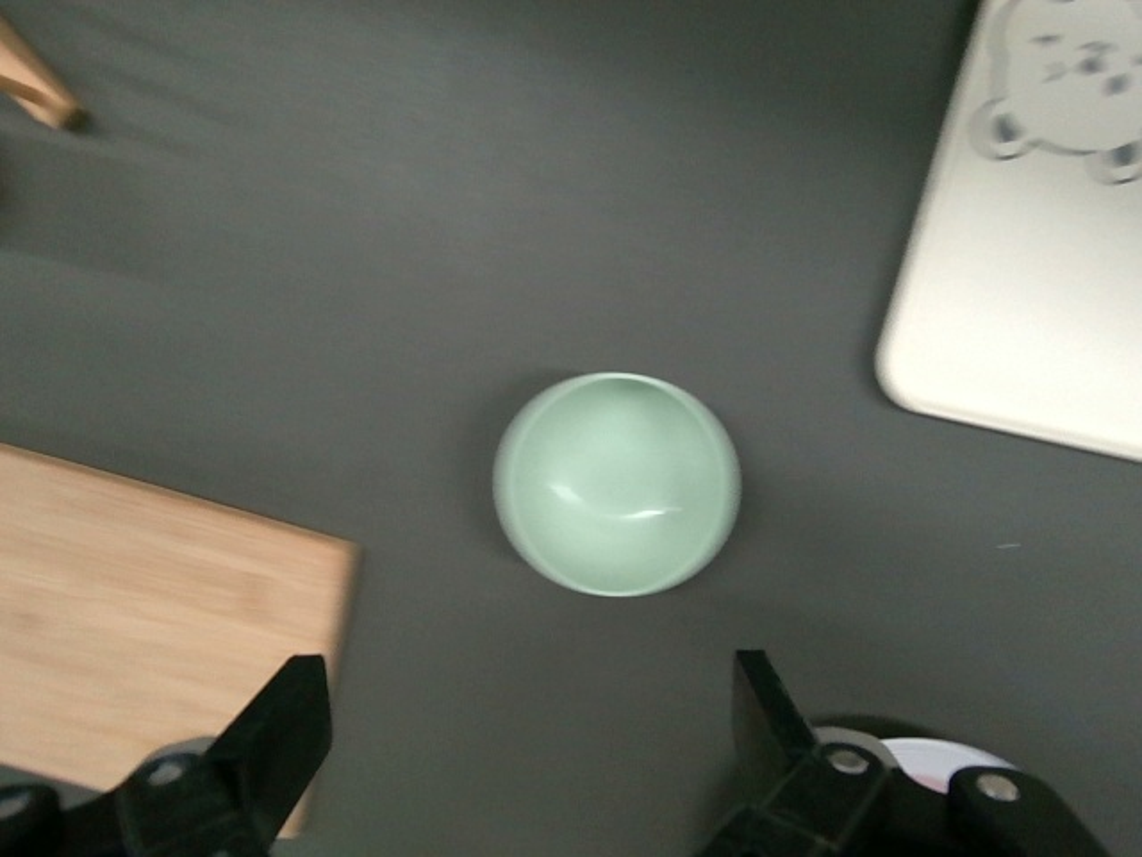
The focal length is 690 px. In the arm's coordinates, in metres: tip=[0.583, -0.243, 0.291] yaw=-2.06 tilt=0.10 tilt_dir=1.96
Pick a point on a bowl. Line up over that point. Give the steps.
Bowl: at (616, 481)
Where the gripper would land: (588, 458)
Error right in the image ≈ 0.018 m
Error up in the image ≈ -0.014 m
Image right, in the arm's axes = (cos(yaw), sin(yaw)) = (cos(-2.06), sin(-2.06)) = (-0.470, -0.883)
Image up, in the arm's axes = (-sin(yaw), cos(yaw)) = (0.883, -0.470)
Move = error right * image right + error up * image up = 0.018 * (-0.470, -0.883) + (-0.014) * (0.883, -0.470) = (-0.021, -0.009) m
Goal = tip + move = (0.583, -0.243) + (-0.021, -0.009) = (0.562, -0.252) m
Length of the move = sqrt((-0.021)^2 + (-0.009)^2) = 0.023 m
Already lined up (within 0.02 m)? 0.023 >= 0.02, so no
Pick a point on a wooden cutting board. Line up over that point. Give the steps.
Wooden cutting board: at (152, 602)
Where the gripper would land: (588, 458)
Error right in the image ≈ -0.307 m
Error up in the image ≈ -0.099 m
Image right, in the arm's axes = (cos(yaw), sin(yaw)) = (cos(-2.06), sin(-2.06)) = (-0.470, -0.883)
Image up, in the arm's axes = (-sin(yaw), cos(yaw)) = (0.883, -0.470)
Move = error right * image right + error up * image up = -0.307 * (-0.470, -0.883) + (-0.099) * (0.883, -0.470) = (0.057, 0.318) m
Goal = tip + move = (0.583, -0.243) + (0.057, 0.318) = (0.640, 0.075) m
Length of the move = sqrt(0.057^2 + 0.318^2) = 0.323 m
Already lined up (within 0.02 m)? 0.323 >= 0.02, so no
